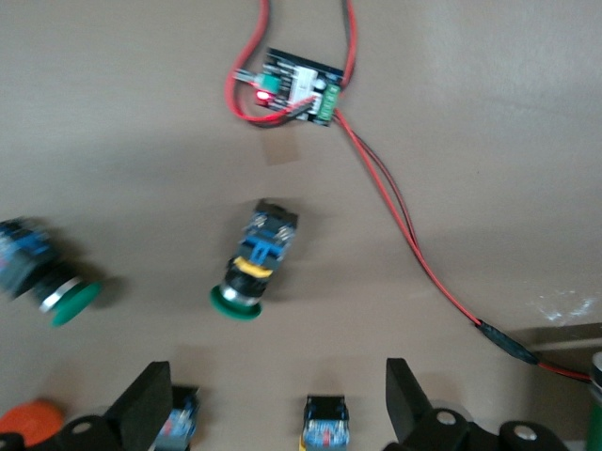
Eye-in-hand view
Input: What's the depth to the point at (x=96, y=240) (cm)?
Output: The point at (x=96, y=240) sits about 26.9 cm away.
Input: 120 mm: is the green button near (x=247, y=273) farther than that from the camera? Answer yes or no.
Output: yes
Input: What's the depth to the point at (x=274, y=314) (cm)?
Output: Somewhere near 28.5 cm.
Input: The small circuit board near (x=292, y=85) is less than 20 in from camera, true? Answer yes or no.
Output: yes
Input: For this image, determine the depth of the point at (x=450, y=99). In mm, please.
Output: 232 mm from the camera.
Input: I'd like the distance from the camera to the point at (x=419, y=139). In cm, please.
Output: Somewhere near 24.1 cm.
